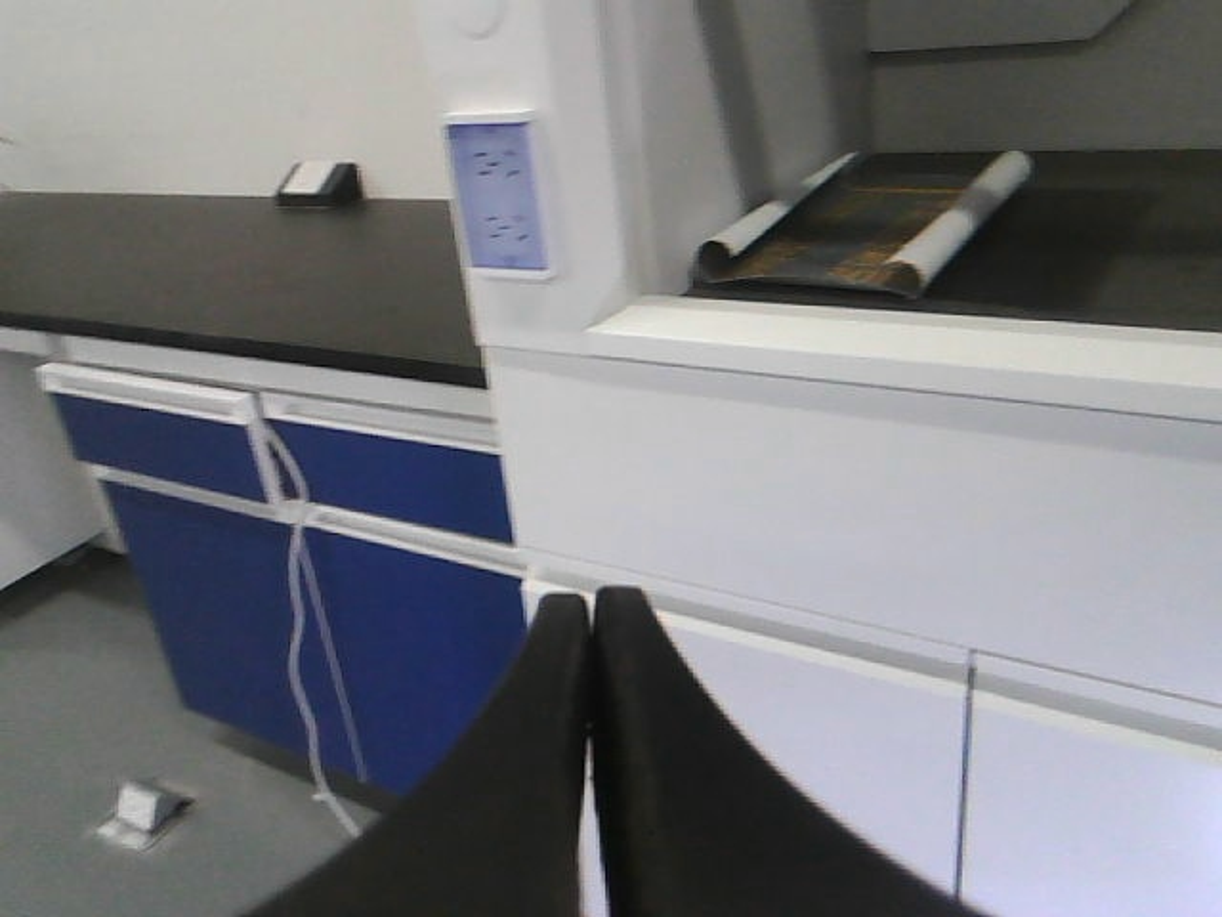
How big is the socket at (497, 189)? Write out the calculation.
Real span ~ 10.4 cm
Opposite edges: (487, 120), (509, 271)
Span in the image = sqrt((509 - 487)**2 + (271 - 120)**2) = 153 px
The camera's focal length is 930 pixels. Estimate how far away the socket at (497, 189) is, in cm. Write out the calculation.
Depth = focal length * real span / span in the image = 930 * 10.4 / 153 = 63.2 cm
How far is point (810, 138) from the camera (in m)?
1.021
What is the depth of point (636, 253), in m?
0.673
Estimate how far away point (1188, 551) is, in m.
0.534
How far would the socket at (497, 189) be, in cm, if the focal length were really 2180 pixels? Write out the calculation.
Depth = focal length * real span / span in the image = 2180 * 10.4 / 153 = 148.2 cm
